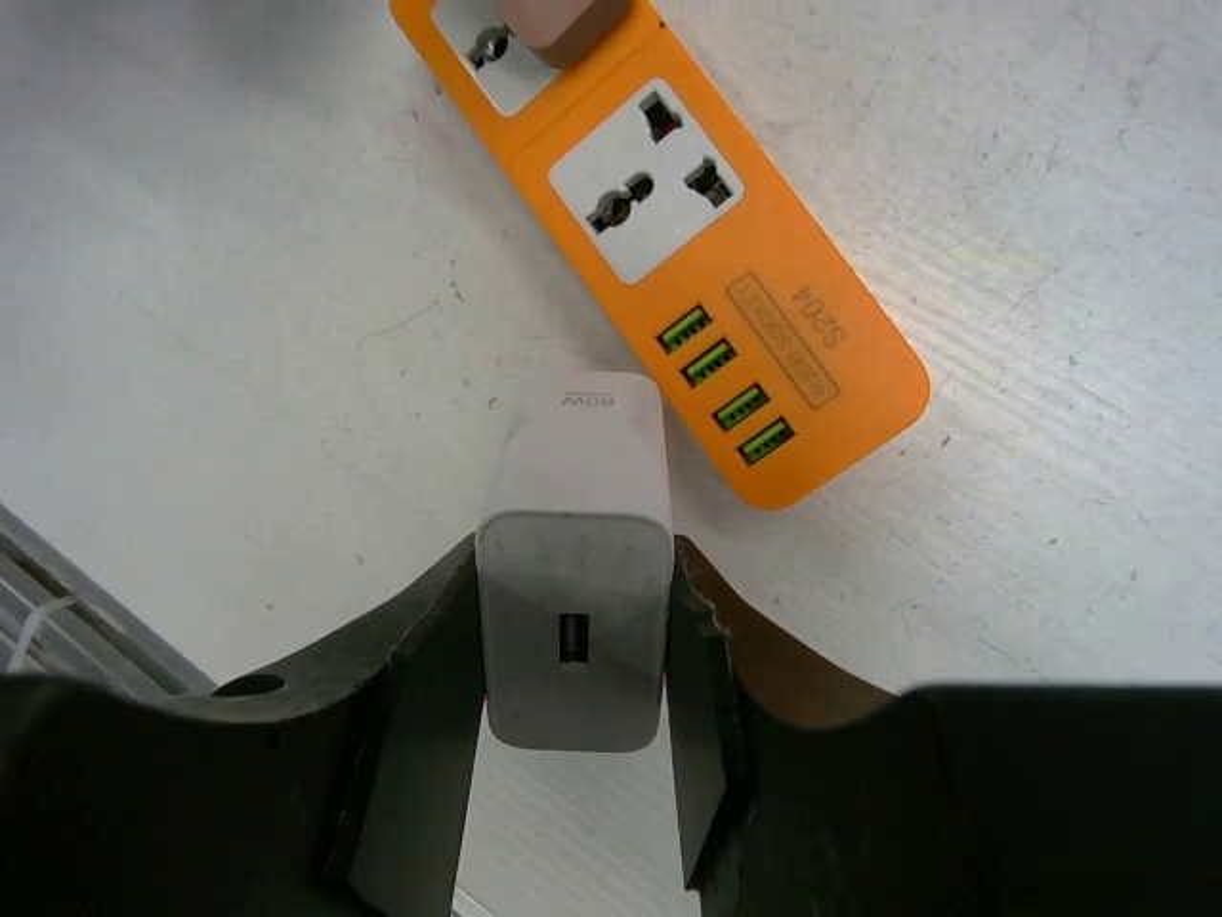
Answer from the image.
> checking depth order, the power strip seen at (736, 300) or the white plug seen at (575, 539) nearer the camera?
It looks like the white plug is nearer.
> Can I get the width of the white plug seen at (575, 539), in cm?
Something like 3 centimeters.
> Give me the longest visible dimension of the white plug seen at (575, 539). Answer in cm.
It comes to about 8 centimeters.
